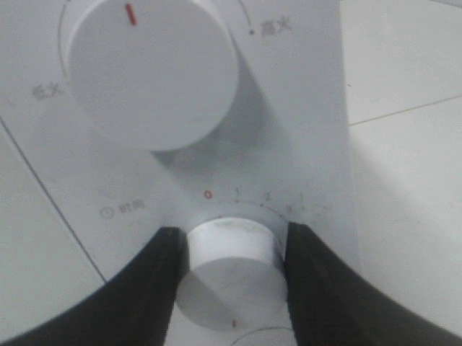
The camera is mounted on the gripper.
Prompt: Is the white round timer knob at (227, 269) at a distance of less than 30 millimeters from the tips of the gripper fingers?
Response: Yes.

